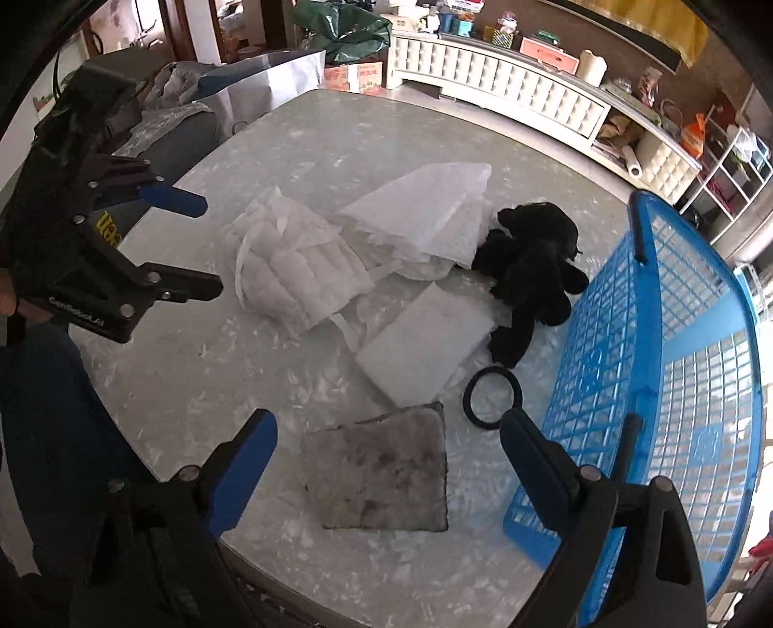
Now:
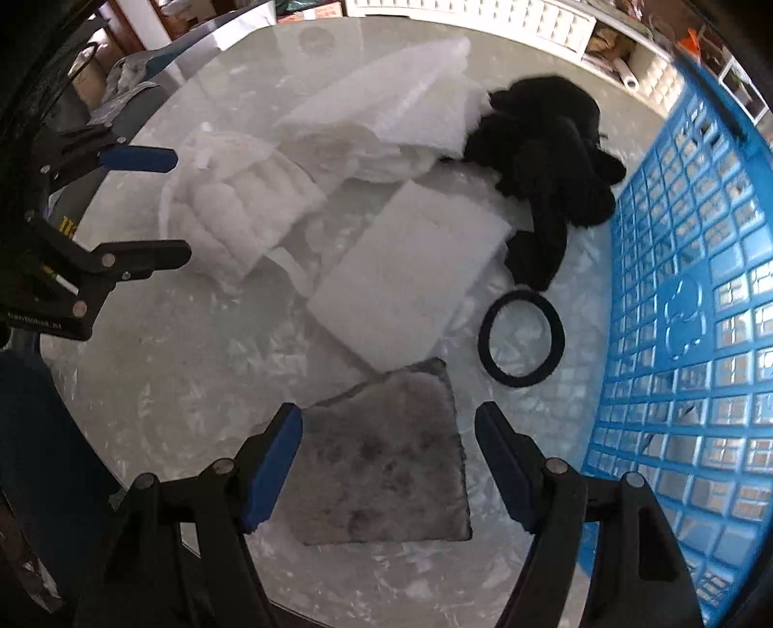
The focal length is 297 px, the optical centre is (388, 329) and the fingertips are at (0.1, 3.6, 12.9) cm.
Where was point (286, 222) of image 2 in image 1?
[345, 296]
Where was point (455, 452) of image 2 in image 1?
[442, 467]
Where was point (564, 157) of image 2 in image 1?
[540, 274]
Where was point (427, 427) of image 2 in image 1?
[427, 446]
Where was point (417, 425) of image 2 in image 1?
[421, 444]
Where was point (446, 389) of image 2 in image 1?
[442, 422]
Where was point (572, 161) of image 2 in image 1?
[546, 275]
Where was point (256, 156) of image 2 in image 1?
[324, 236]
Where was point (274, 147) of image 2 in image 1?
[337, 232]
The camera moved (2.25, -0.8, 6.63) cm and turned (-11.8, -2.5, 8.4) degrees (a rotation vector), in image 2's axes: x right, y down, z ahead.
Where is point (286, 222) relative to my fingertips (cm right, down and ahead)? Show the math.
Same point in image 1: (345, 296)
Lens distortion: too large to triangulate
Depth by eye: about 14.4 cm
Right of the camera: about -5.4 cm
Down from the camera: about -5.7 cm
Offset = (right, down, depth) - fingertips = (-5.4, -5.7, 14.4) - (0.1, 3.6, 12.9) = (-5.5, -9.3, 1.5) cm
Between the fingers? no
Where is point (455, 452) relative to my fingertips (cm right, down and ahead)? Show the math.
Same point in image 1: (442, 467)
Lens distortion: too large to triangulate
Depth by eye: about 11.3 cm
Right of the camera: about 2.8 cm
Down from the camera: about 5.1 cm
Offset = (right, down, depth) - fingertips = (2.8, 5.1, 11.3) - (0.1, 3.6, 12.9) = (2.7, 1.5, -1.6) cm
Between the fingers? maybe
